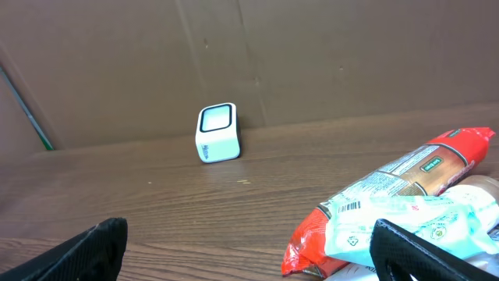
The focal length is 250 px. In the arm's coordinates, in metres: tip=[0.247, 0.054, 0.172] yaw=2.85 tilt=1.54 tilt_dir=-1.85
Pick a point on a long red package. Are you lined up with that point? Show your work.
Long red package: at (405, 176)
Going straight down, the gripper lands: below the image
Offset right in the image: about 0.156 m
Offset up in the image: about 0.173 m
Image right, in the arm's axes = (cos(yaw), sin(yaw)) = (cos(2.85), sin(2.85)) = (-0.958, 0.287)
Image up, in the arm's axes = (-sin(yaw), cos(yaw)) = (-0.287, -0.958)
Move = offset right * image right + offset up * image up = 0.156 * (-0.958, 0.287) + 0.173 * (-0.287, -0.958) = (-0.199, -0.121) m
New position = tip + move = (0.247, 0.054) + (-0.199, -0.121) = (0.048, -0.067) m
Length of the move = sqrt((-0.199)^2 + (-0.121)^2) = 0.233 m
Lined up (within 0.02 m)? 0.233 >= 0.02, so no
